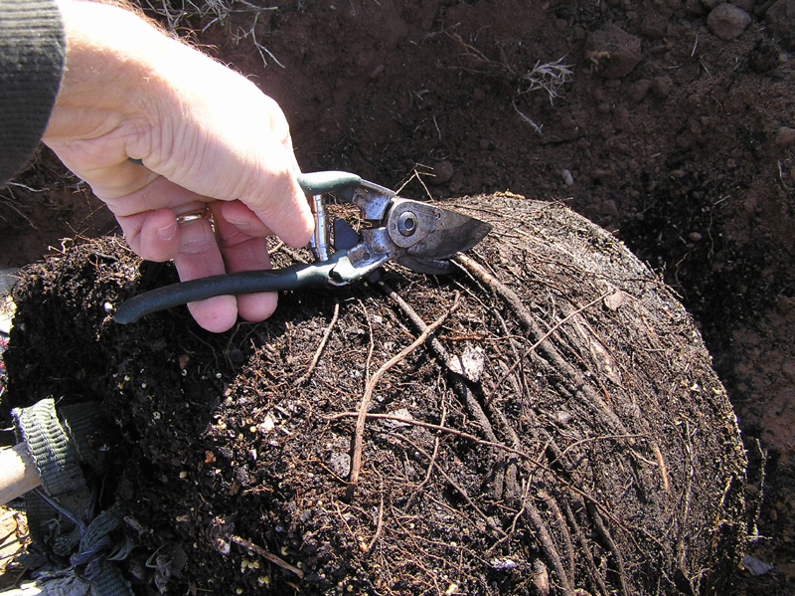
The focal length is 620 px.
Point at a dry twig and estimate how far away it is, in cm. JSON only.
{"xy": [373, 386], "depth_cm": 30.2}
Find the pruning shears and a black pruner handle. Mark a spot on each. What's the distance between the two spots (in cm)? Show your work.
Pruning shears: pixel (346, 253), depth ≈ 33.3 cm
Black pruner handle: pixel (223, 288), depth ≈ 29.8 cm
Gap in the image plane ≈ 5.9 cm
Depth gap = 33.3 - 29.8 = 3.5 cm
Distance = sqrt(gap in the image plane^2 + depth gap^2) = sqrt(5.9^2 + 3.5^2) = 6.9 cm
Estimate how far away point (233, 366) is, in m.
0.30
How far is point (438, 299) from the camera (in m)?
0.34
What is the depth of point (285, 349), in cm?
31.1
